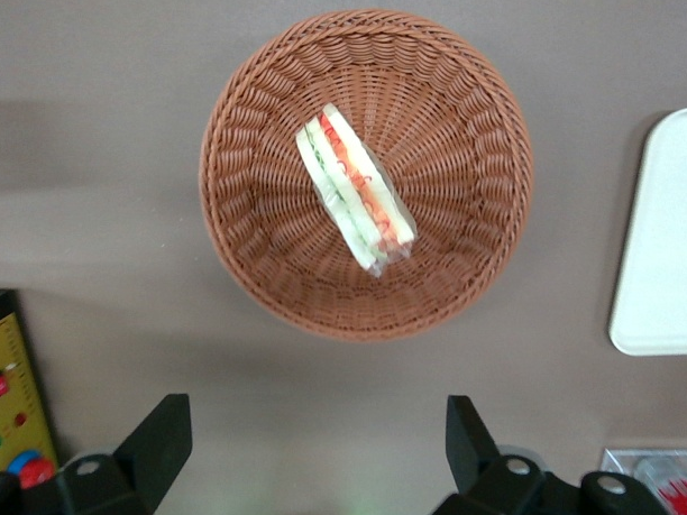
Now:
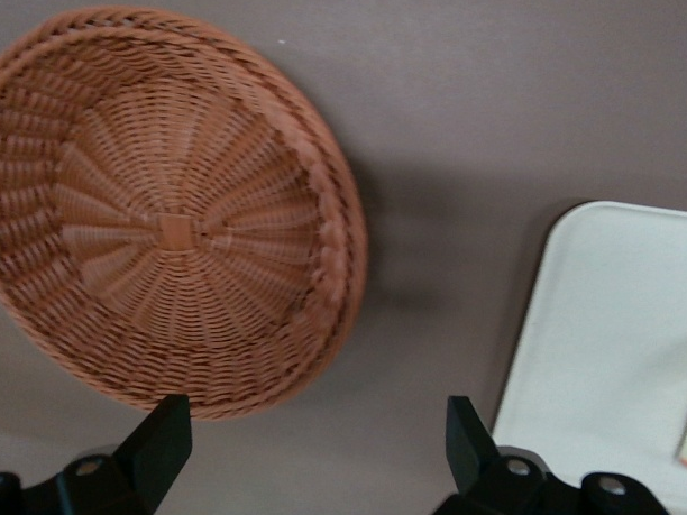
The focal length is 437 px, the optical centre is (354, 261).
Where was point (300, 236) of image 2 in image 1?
[461, 174]
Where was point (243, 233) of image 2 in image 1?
[417, 180]
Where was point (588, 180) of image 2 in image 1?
[671, 95]
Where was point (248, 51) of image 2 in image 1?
[445, 30]
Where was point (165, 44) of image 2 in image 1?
[377, 34]
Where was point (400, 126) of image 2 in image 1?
[528, 77]
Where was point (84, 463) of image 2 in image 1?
on the gripper
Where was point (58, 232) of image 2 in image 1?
[255, 208]
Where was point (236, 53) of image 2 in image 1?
[435, 33]
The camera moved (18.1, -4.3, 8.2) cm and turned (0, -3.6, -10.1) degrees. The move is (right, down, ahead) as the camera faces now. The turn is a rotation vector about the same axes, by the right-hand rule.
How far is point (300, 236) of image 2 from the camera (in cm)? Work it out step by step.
Match in image 1: (461, 174)
Lens distortion: small
With the camera's turn undone = (461, 174) rotated by (0, 3.6, 10.1) degrees = (504, 195)
Disparity in x = 504 - 300 = 204 px
Pixels from centre = 504 - 354 = 150 px
Depth = (focal length × move right - pixels from centre × move ahead) / disparity = (437 × 18.1 - 150 × 8.2) / 204 = (7909.7 - 1230) / 204 = 6679.7 / 204 = 32.7 cm
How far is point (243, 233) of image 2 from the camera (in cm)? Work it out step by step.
Match in image 1: (417, 180)
Lens distortion: small
With the camera's turn undone = (417, 180) rotated by (0, 3.6, 10.1) degrees = (459, 194)
Disparity in x = 459 - 243 = 216 px
Pixels from centre = 459 - 354 = 105 px
Depth = (focal length × move right - pixels from centre × move ahead) / disparity = (437 × 18.1 - 105 × 8.2) / 216 = (7909.7 - 861) / 216 = 7048.7 / 216 = 32.6 cm
